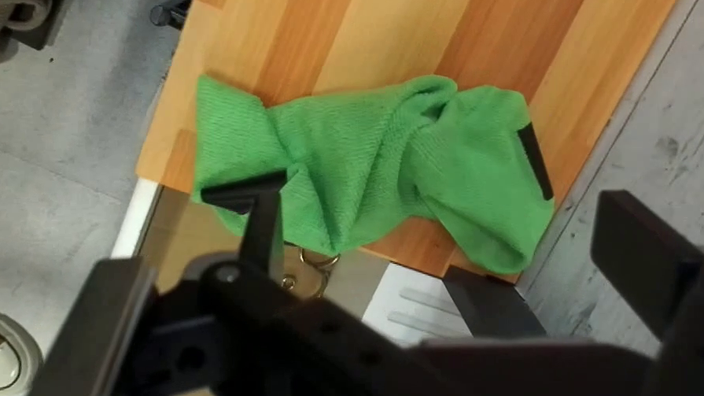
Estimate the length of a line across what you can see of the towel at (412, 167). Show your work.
True span ≈ 19.5 cm
Edge pixels: (196, 144), (548, 183)
Span in the image = √((548 - 196)² + (183 - 144)²) = 354 px
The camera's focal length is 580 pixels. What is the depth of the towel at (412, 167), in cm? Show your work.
Depth = focal length · true span / span in the image = 580 · 19.5 / 354 = 31.9 cm
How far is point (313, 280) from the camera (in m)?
0.36
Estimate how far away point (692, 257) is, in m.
0.12
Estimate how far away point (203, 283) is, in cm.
11.1
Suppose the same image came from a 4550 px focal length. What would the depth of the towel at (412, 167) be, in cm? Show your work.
Depth = focal length · true span / span in the image = 4550 · 19.5 / 354 = 250.6 cm
